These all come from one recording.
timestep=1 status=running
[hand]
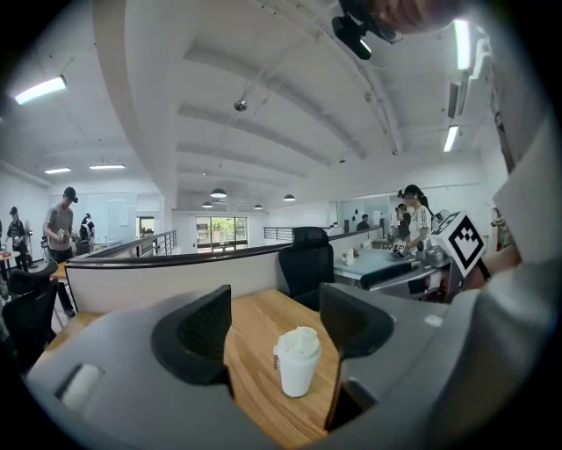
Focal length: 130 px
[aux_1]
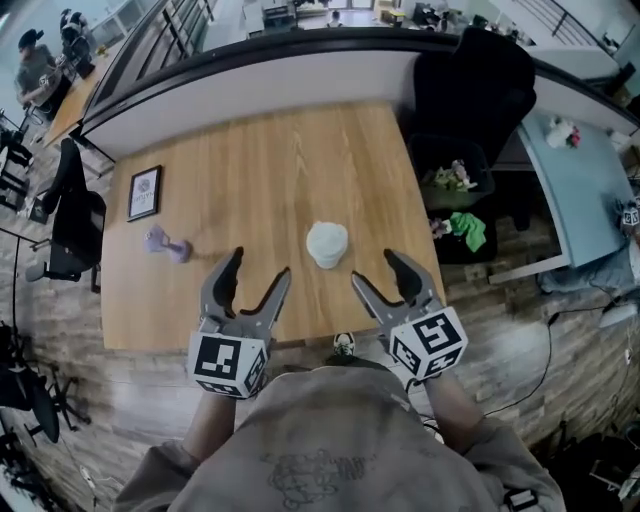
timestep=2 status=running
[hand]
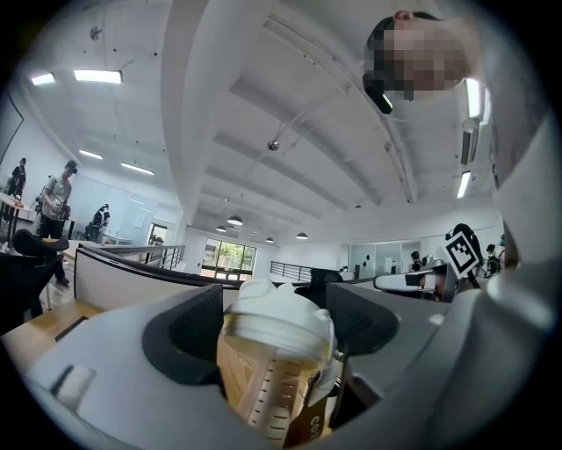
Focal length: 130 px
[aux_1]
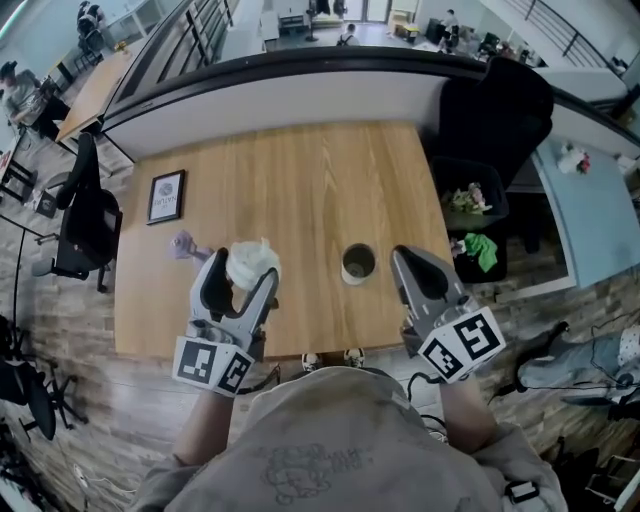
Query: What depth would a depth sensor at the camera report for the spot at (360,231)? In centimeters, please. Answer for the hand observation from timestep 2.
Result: 501 centimetres.
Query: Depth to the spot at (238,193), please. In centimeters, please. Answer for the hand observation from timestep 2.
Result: 533 centimetres.
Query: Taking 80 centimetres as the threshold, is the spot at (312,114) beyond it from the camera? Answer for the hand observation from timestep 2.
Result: Yes.
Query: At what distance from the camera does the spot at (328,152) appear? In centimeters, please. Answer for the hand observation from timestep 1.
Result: 447 centimetres.
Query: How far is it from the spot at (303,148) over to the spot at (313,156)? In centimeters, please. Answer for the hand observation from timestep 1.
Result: 63 centimetres.
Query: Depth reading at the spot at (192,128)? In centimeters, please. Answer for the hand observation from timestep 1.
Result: 270 centimetres.
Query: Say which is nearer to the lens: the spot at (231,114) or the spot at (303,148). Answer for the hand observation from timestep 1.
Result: The spot at (231,114).
